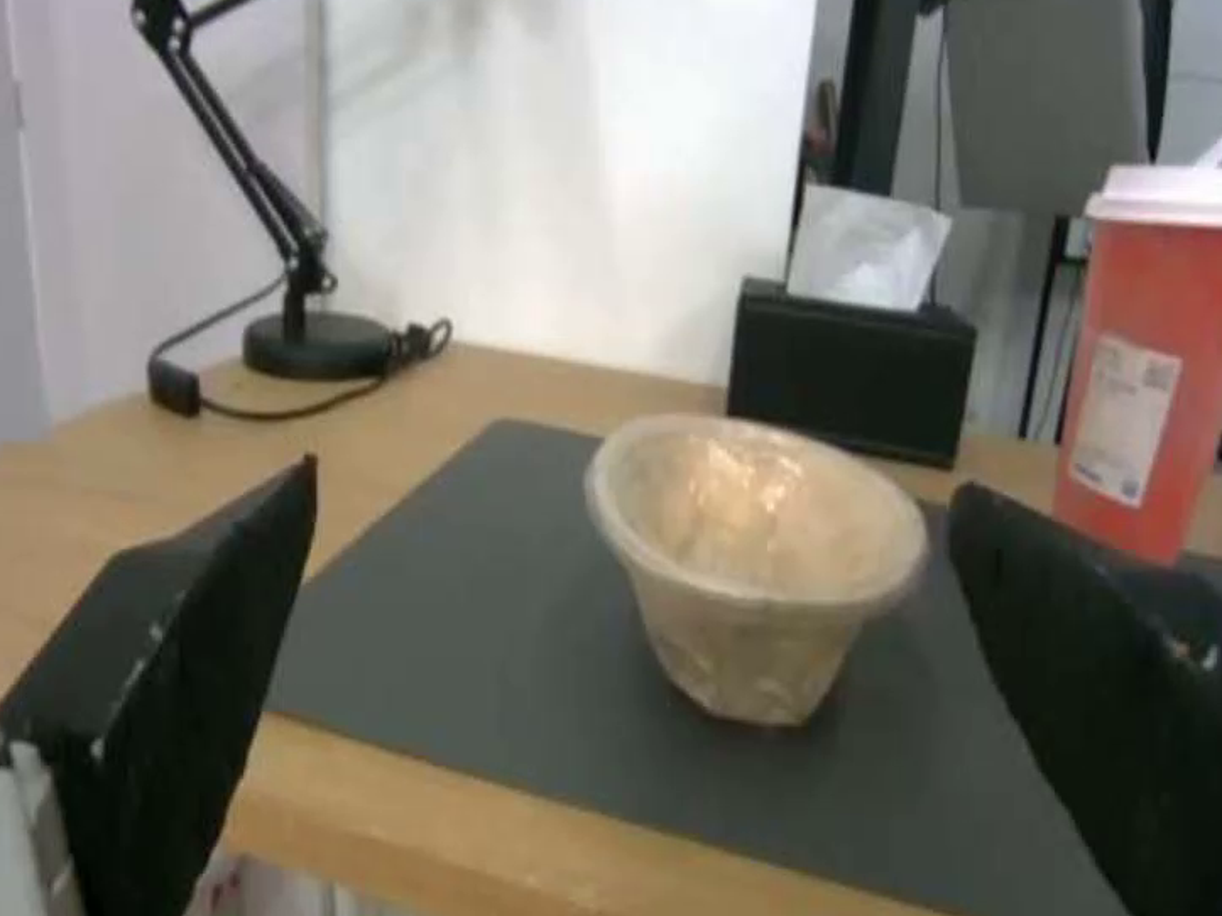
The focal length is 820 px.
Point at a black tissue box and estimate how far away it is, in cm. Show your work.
Location: (852, 343)
Edge pixels: (733, 354), (965, 390)
Apparent size = √((965 - 733)² + (390 - 354)²) = 235 px
Real size ≈ 19.3 cm
Depth = focal length × real size / apparent size = 820 × 19.3 / 235 = 67.3 cm
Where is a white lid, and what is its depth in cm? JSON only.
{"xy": [1195, 198], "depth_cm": 37.0}
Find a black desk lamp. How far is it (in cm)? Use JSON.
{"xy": [318, 347], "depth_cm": 76.1}
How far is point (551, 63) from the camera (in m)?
0.870
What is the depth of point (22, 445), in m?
0.566
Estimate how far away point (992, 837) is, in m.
0.313
